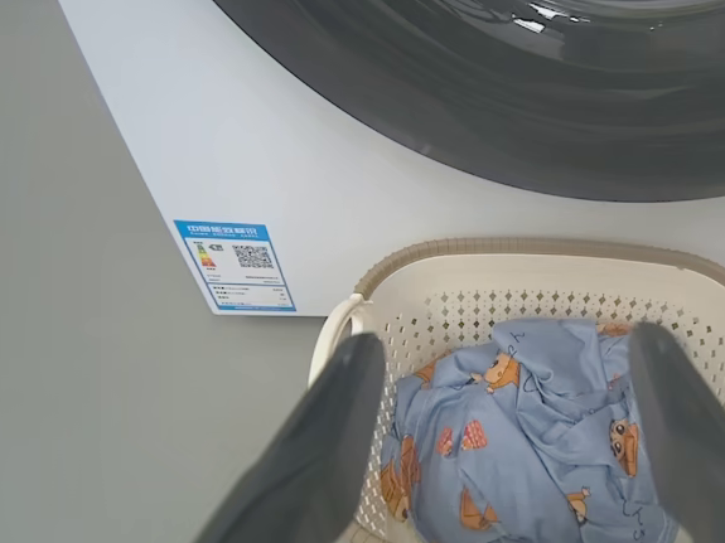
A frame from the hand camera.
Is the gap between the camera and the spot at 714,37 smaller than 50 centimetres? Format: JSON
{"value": true}
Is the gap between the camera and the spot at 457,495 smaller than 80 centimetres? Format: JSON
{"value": true}
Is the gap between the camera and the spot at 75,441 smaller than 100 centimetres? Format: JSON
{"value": true}
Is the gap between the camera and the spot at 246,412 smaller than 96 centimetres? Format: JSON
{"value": true}
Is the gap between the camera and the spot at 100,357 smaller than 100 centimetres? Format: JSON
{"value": true}
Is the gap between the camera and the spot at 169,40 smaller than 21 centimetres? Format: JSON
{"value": false}
